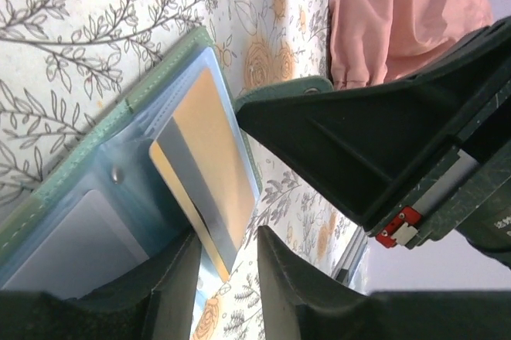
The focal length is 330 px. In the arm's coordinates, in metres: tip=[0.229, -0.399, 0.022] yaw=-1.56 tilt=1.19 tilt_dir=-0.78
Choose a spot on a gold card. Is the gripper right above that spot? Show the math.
Gold card: at (196, 156)
Going straight down, the gripper lands at: (217, 228)
Gap right in the image ~ -0.017 m
Gap up in the image ~ 0.033 m
Image right, in the arm's axes = (cos(yaw), sin(yaw)) = (cos(-1.56), sin(-1.56)) = (0.011, -1.000)
Image up, in the arm's axes = (-sin(yaw), cos(yaw)) = (1.000, 0.011)
Move = gap right * image right + gap up * image up = -0.017 * (0.011, -1.000) + 0.033 * (1.000, 0.011) = (0.033, 0.017) m
New position = tip + move = (0.229, -0.399) + (0.033, 0.017) = (0.262, -0.382) m
Length of the move = sqrt(0.033**2 + 0.017**2) = 0.037 m
Lined up (within 0.02 m)? 0.037 >= 0.02, so no
